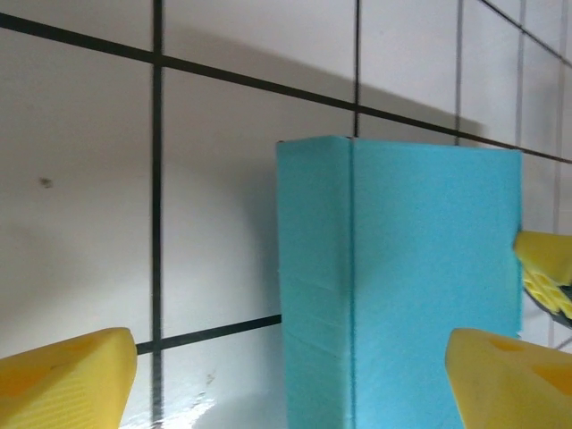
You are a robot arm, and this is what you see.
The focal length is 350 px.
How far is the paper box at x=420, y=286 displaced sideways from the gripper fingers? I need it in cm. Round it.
Right: 5 centimetres
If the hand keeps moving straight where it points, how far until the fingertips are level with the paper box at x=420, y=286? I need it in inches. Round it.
Approximately 2 inches
